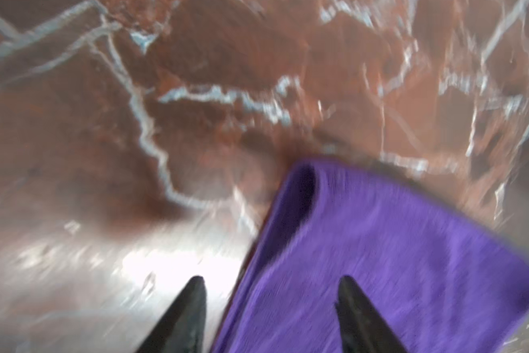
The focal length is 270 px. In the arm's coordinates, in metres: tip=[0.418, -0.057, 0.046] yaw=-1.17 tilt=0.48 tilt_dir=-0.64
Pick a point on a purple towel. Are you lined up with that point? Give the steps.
Purple towel: pixel (448, 285)
Going straight down, the gripper lands at: (237, 237)
Offset right in the image ≈ 0.163 m
Offset up in the image ≈ -0.078 m
Image right, in the arm's axes = (cos(yaw), sin(yaw)) = (cos(-1.17), sin(-1.17)) = (0.390, -0.921)
Image up, in the arm's axes = (-sin(yaw), cos(yaw)) = (0.921, 0.390)
Move = offset right × image right + offset up × image up = 0.163 × (0.390, -0.921) + (-0.078) × (0.921, 0.390) = (-0.008, -0.181) m
New position = tip + move = (0.418, -0.057) + (-0.008, -0.181) = (0.410, -0.238) m
Length of the move = √((-0.008)² + (-0.181)²) = 0.181 m
Lined up (within 0.02 m)? 0.181 ≥ 0.02, so no
